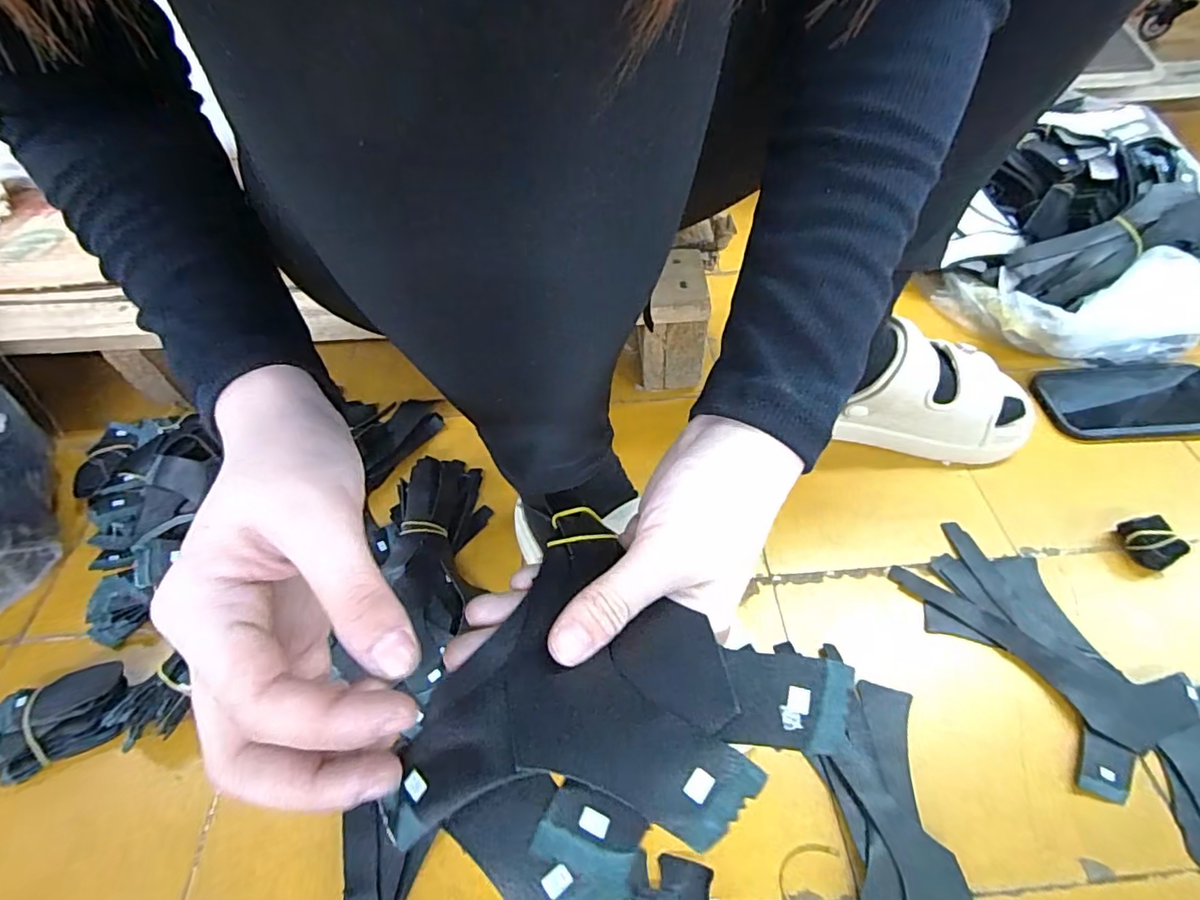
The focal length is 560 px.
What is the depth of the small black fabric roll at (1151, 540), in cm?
44.2
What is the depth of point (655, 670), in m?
0.171
